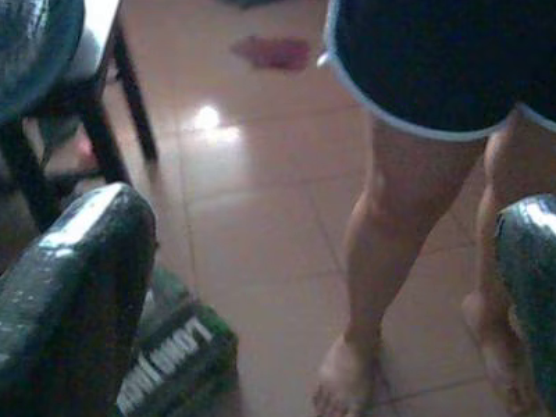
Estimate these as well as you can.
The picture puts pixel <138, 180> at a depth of 122.9 cm.
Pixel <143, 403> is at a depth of 74.0 cm.
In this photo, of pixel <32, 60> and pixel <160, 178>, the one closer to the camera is pixel <32, 60>.
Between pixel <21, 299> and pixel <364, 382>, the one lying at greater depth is pixel <364, 382>.
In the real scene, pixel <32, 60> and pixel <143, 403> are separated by 45.8 cm, point to point.
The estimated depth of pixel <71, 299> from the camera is 6.7 cm.
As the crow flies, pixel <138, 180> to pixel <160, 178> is 4.9 cm.
